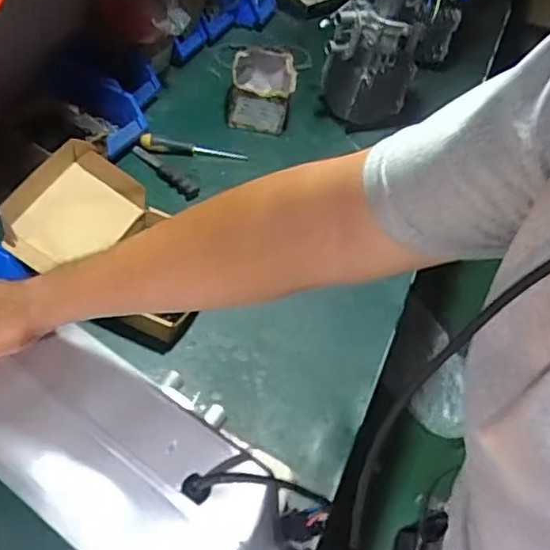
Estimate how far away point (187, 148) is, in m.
1.069
